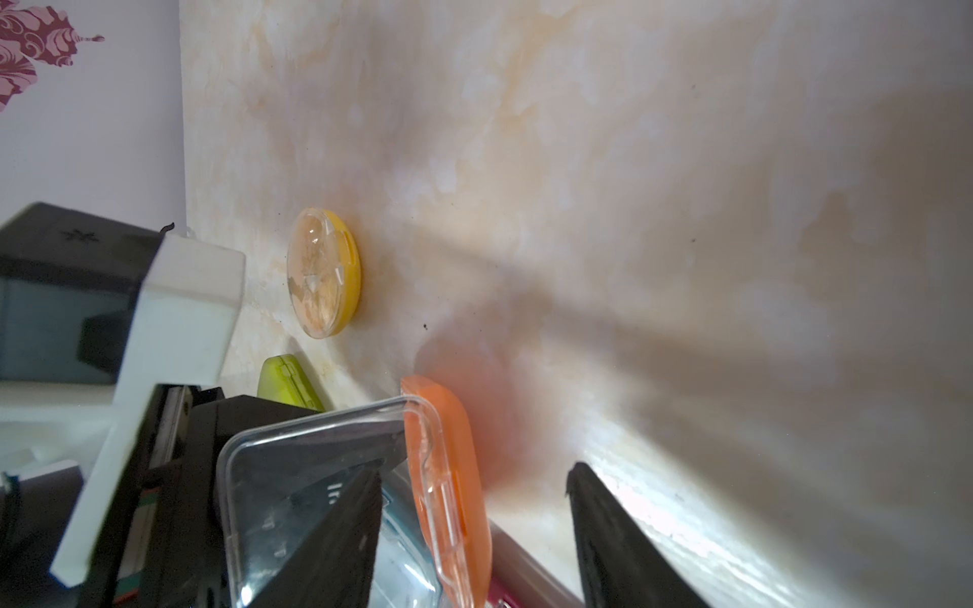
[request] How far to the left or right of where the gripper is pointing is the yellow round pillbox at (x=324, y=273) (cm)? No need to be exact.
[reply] 9cm to the left
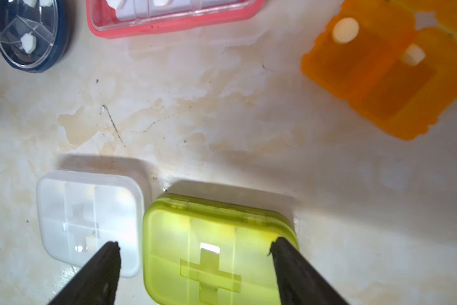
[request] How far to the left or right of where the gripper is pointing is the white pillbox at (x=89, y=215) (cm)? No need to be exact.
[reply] 8cm to the left
